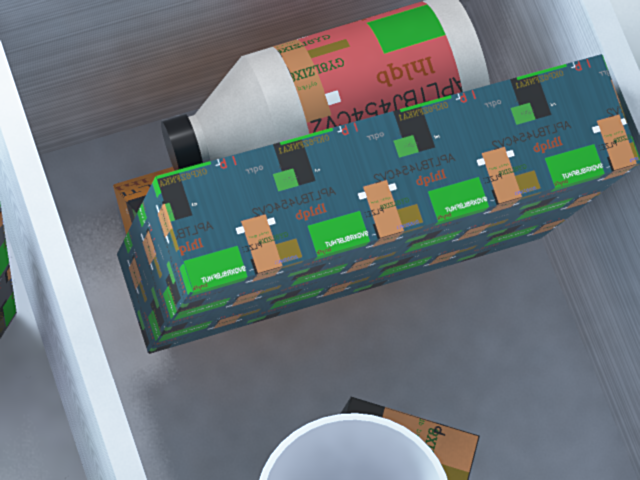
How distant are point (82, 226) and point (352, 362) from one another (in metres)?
0.170

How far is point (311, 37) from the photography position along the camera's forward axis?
1147 millimetres

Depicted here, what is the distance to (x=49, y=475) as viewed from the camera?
3.972 ft

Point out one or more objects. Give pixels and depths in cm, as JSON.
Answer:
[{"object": "bottle", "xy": [333, 81], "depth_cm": 112.5}]

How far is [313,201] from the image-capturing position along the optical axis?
1.009 metres

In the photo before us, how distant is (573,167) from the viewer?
3.402 feet

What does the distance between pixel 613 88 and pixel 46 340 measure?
0.342 metres

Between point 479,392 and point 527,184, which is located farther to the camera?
point 479,392

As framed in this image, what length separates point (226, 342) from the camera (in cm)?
124.1

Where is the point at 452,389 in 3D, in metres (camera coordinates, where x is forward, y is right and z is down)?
(1.243, 0.074, 0.083)

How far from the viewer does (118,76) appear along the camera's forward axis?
47.32 inches

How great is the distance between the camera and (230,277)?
3.260ft

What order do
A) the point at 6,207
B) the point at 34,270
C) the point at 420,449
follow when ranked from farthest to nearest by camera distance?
the point at 6,207, the point at 34,270, the point at 420,449

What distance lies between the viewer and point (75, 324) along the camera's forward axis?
3.318 ft

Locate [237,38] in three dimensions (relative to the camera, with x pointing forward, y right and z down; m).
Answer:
(1.209, -0.045, -0.109)

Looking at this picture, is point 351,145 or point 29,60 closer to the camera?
point 351,145

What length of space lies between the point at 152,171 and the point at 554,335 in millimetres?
246

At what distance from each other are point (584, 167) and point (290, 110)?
0.536 ft
